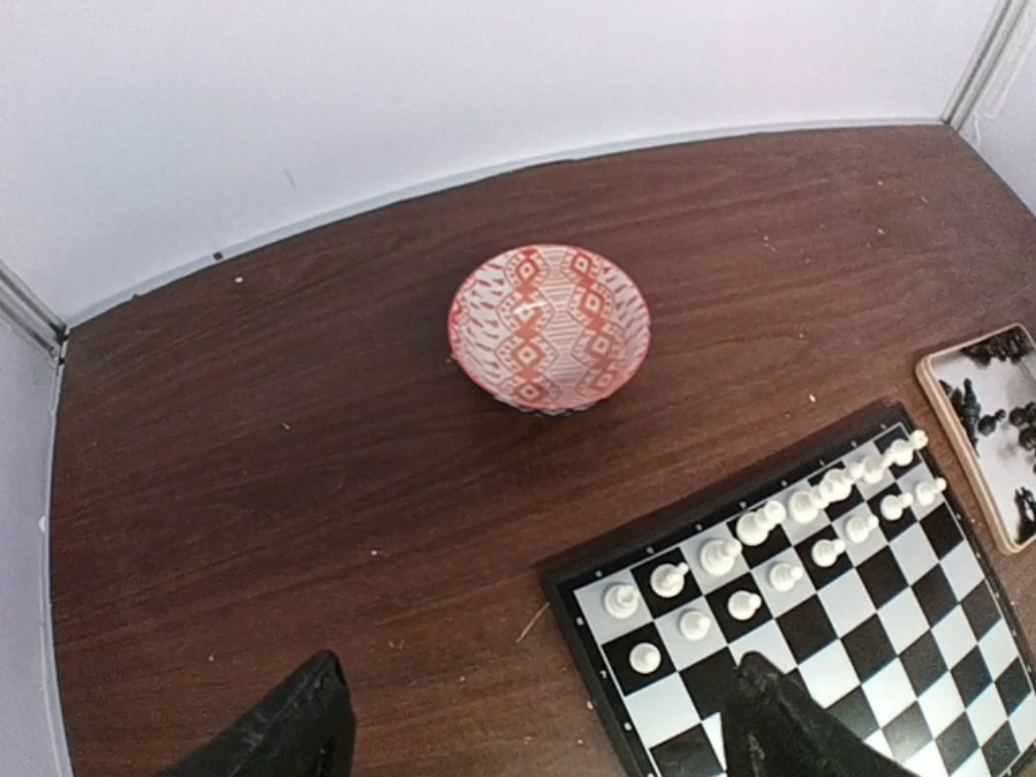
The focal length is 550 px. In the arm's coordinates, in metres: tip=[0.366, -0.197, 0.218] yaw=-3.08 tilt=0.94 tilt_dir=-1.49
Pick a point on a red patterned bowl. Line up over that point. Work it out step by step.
Red patterned bowl: pixel (547, 319)
Where the gripper would land: (542, 688)
Error right in the picture ≈ 0.002 m
Error up in the picture ≈ 0.231 m
Picture right, in the arm's axes = (cos(yaw), sin(yaw)) = (cos(-3.08), sin(-3.08)) = (-0.998, -0.062)
Picture up, in the arm's axes = (-sin(yaw), cos(yaw)) = (0.062, -0.998)
Move = error right · picture right + error up · picture up = 0.002 · (-0.998, -0.062) + 0.231 · (0.062, -0.998) = (0.012, -0.231) m
Goal = tip + move = (0.366, -0.197) + (0.012, -0.231) = (0.378, -0.428) m
Length of the move = √(0.012² + (-0.231)²) = 0.231 m
Lined up already (within 0.02 m)? 0.231 ≥ 0.02, so no
